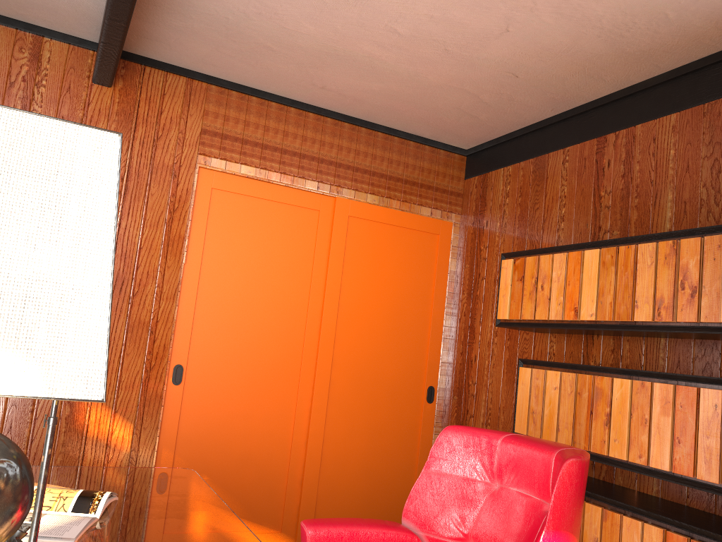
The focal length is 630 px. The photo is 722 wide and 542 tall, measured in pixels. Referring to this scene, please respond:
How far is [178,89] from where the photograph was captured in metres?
3.42

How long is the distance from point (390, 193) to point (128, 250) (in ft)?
5.33

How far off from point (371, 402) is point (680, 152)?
2.19 m

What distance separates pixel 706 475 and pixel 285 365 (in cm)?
224

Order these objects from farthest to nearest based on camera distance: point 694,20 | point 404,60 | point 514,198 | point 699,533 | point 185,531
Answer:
point 514,198, point 404,60, point 694,20, point 699,533, point 185,531

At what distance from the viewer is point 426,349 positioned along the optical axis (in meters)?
4.07

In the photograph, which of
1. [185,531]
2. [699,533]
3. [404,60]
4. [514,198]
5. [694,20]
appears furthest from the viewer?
[514,198]

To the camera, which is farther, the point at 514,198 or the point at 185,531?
the point at 514,198

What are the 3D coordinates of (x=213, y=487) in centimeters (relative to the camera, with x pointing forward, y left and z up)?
(344, 81, -119)

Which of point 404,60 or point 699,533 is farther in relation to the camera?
point 404,60

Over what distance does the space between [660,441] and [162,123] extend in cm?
281

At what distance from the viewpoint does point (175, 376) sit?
337 centimetres

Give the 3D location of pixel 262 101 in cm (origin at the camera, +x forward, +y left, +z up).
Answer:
(364, 57, 99)

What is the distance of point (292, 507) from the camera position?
11.9 feet

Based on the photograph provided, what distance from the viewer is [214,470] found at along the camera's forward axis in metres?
3.44

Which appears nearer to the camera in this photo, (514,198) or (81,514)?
(81,514)

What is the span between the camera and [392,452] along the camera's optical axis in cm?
391

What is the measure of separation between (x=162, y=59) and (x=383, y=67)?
1196mm

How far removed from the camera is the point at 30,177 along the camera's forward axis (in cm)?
61

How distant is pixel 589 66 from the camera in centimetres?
291

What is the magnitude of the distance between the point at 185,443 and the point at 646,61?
297 cm

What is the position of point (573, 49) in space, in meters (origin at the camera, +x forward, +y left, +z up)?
(2.77, -0.94, 0.98)

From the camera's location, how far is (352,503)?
3.77 meters
